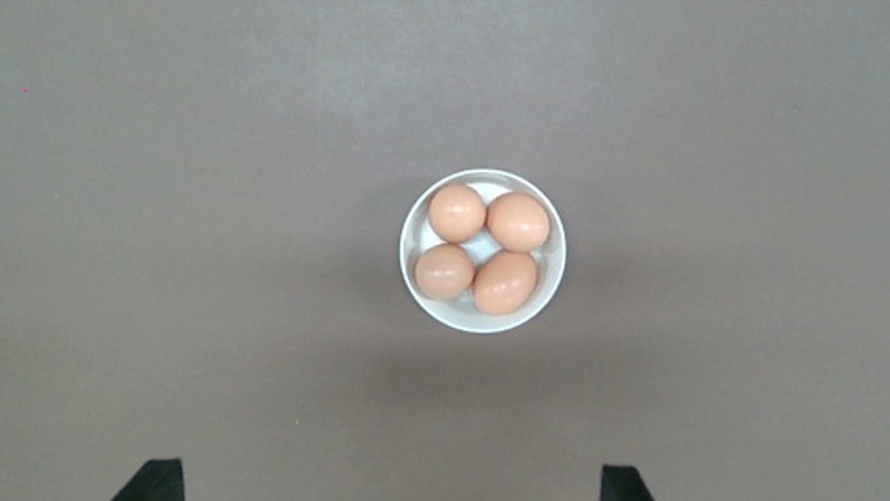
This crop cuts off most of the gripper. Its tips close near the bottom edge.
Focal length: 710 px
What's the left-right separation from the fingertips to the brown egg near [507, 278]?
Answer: Roughly 5.9 cm to the right for the brown egg near [507, 278].
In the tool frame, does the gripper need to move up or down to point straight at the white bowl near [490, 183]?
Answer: For pointing at the white bowl near [490, 183], the required vertical shift in the gripper's frame is up.
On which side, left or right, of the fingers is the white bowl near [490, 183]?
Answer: For the white bowl near [490, 183], it's right.
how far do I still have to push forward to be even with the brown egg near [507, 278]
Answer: Still 34.5 cm.
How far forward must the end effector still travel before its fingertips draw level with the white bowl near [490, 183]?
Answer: 38.0 cm in the pointing direction.
